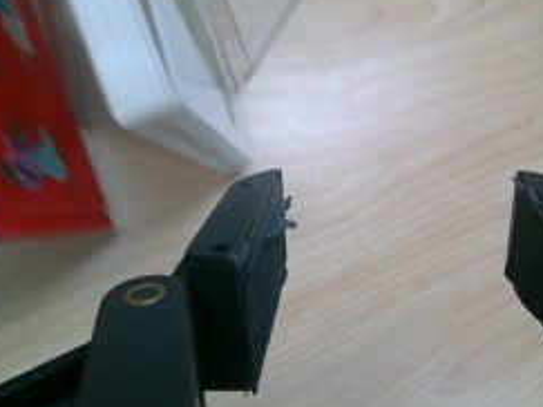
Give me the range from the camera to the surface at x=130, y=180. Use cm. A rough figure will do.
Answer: 24 cm
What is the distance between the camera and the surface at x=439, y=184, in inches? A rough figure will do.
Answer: 11 in
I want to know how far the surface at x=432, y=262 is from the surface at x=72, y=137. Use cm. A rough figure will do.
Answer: 20 cm
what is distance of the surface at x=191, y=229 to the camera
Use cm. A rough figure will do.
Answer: 24 cm
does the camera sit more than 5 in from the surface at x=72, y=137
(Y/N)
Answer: Y
